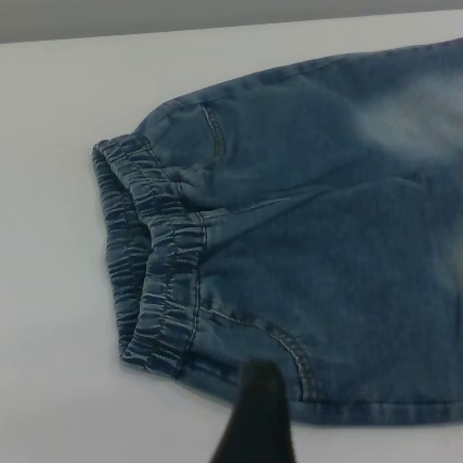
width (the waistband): 0.076 m
